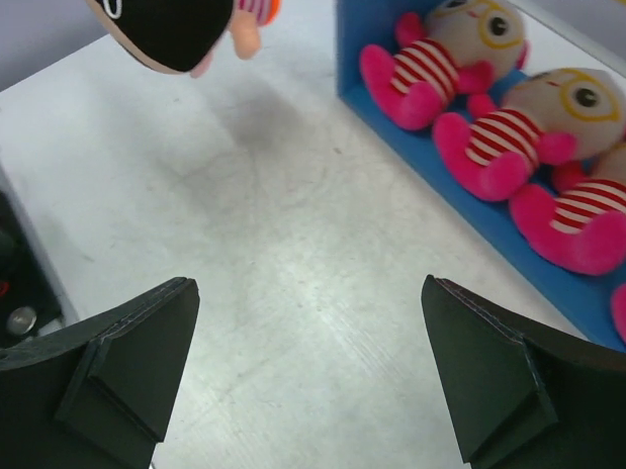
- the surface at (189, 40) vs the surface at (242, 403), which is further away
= surface at (242, 403)
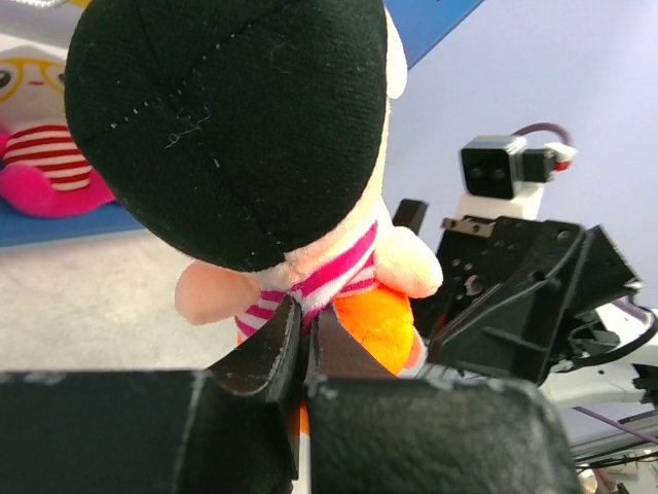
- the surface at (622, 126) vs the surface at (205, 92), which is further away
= surface at (622, 126)
